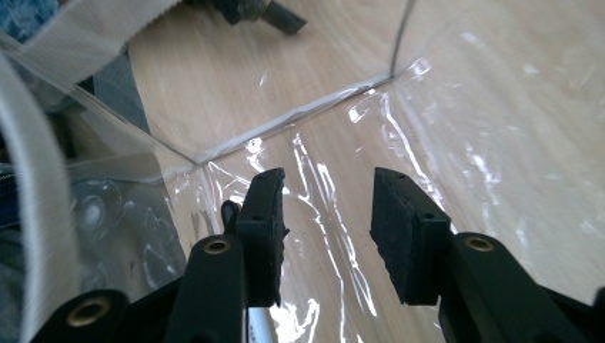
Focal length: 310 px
Point (258, 273) is how far from the camera? Tell me briefly.
Along the camera's viewing axis, point (258, 273) is 7.6cm out.

Point (271, 49) is how far from the camera? Tell me briefly.
Along the camera's viewing axis, point (271, 49) is 31.0cm out.

Point (487, 147) is how far from the camera? Tell me briefly.
Along the camera's viewing axis, point (487, 147) is 25.5cm out.

Point (354, 130) is how far from the camera? Tell me briefly.
Along the camera's viewing axis, point (354, 130) is 27.5cm out.

Point (378, 126) is how far from the camera? Tell me briefly.
Along the camera's viewing axis, point (378, 126) is 27.3cm out.

Point (303, 42) is how far from the camera? Tell me briefly.
Along the camera's viewing axis, point (303, 42) is 30.8cm out.

Estimate, in the real 3D scene, the distance from point (303, 42) to point (354, 130). Tell me briefly.
The Euclidean distance from point (303, 42) to point (354, 130) measures 10.8cm.

